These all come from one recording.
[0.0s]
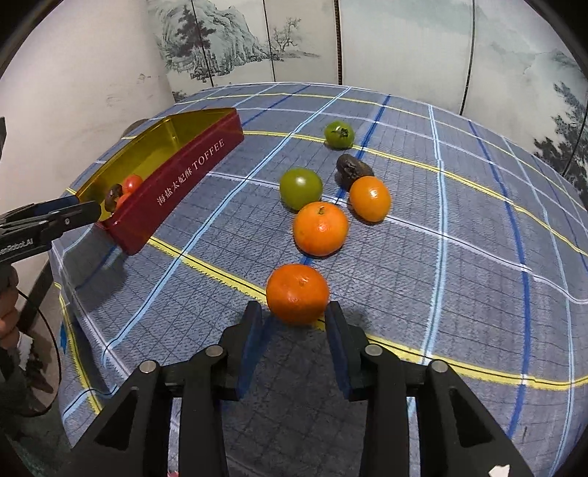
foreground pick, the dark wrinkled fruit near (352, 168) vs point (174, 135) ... The dark wrinkled fruit near (352, 168)
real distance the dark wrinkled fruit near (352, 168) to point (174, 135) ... 35 centimeters
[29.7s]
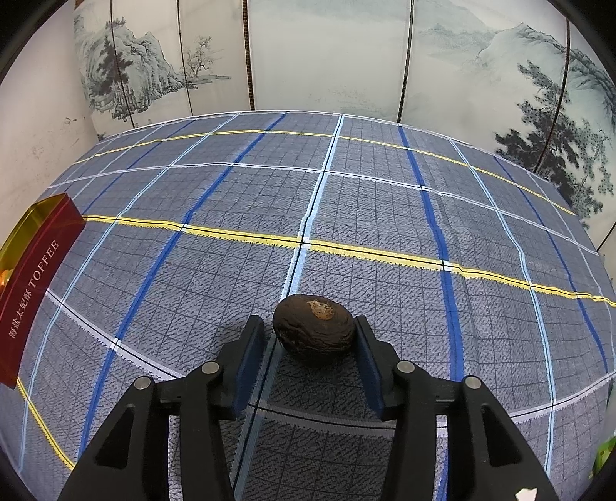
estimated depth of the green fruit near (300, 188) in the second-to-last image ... 18 centimeters
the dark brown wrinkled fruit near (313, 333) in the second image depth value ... 10 centimeters
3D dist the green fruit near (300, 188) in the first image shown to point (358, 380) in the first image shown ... 15 centimeters
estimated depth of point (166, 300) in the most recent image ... 14 centimeters
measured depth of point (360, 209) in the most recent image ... 19 centimeters
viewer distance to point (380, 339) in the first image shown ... 13 centimeters
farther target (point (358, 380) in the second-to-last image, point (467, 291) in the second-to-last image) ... Point (467, 291) in the second-to-last image
